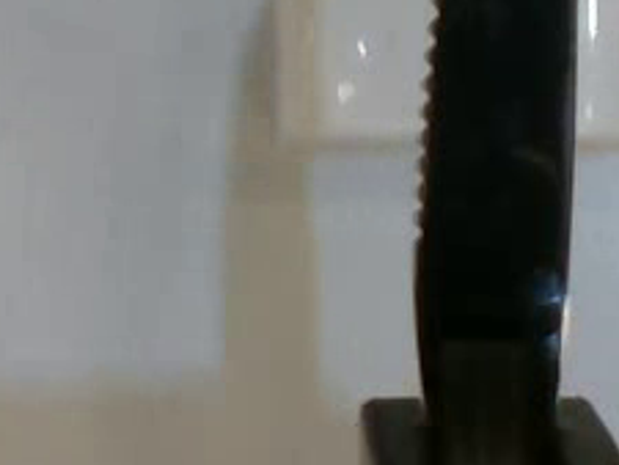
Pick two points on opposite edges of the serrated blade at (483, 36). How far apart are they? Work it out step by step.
True size ≈ 1.3 cm
Opposite edges: (431, 34), (574, 42)
Size in pixels = √((574 − 431)² + (42 − 34)²) = 143 px
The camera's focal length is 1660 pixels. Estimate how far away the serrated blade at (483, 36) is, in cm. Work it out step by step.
Distance from the camera = focal length × true size / size in pixels = 1660 × 1.3 / 143 = 15.1 cm
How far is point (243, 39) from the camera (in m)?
0.324
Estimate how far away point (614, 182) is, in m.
0.312
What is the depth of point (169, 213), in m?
0.326
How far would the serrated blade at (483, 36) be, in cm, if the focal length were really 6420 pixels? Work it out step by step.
Distance from the camera = focal length × true size / size in pixels = 6420 × 1.3 / 143 = 58.4 cm
